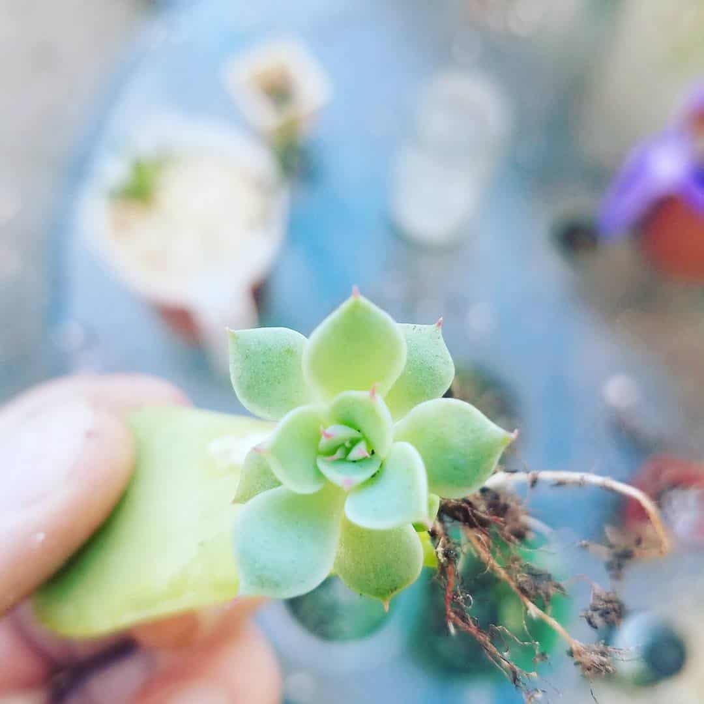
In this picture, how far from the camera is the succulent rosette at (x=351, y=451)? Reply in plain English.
10 cm, roughly.
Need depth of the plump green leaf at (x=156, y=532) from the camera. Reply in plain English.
About 12 cm from the camera.
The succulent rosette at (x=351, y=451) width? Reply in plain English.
That'd be about 3 cm.
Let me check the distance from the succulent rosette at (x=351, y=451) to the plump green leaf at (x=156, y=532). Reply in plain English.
I get 3 cm.
